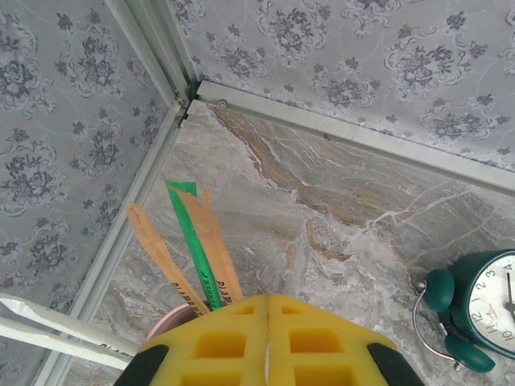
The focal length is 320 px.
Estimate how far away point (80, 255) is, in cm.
34.8
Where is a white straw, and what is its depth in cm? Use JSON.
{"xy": [26, 309], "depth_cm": 11.5}
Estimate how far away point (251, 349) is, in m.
0.062
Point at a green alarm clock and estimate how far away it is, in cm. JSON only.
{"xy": [471, 293], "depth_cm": 24.9}
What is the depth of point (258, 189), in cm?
33.9
